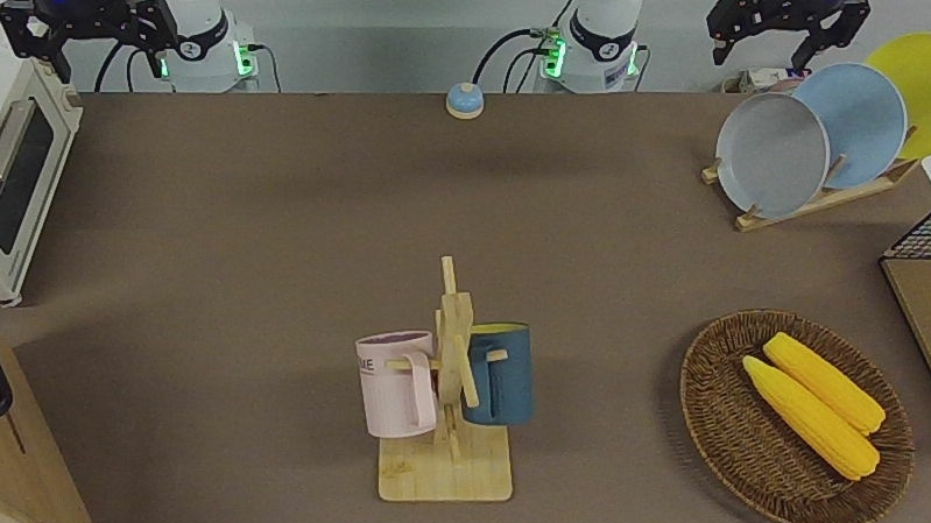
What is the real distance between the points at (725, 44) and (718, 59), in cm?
2.6
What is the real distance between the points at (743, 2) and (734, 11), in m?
0.01
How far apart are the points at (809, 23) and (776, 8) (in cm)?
4.0
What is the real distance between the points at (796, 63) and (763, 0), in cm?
11.9
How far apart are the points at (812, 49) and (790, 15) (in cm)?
6.5
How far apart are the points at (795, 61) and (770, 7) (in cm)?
10.5
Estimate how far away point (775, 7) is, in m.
0.76
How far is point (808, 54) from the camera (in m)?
0.81
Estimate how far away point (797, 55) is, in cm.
82.6
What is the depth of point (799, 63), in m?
0.82
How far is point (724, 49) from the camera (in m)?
0.81
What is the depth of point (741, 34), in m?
0.79
